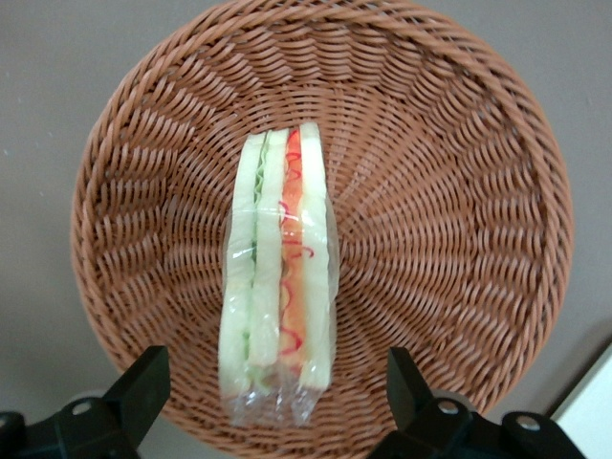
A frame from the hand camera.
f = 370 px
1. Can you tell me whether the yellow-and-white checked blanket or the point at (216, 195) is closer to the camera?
I don't see any yellow-and-white checked blanket in this image.
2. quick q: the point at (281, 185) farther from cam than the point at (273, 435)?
Nope.
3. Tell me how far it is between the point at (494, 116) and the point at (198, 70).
166 mm.
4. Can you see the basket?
Yep.
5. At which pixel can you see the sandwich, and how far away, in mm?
(277, 277), 168 mm
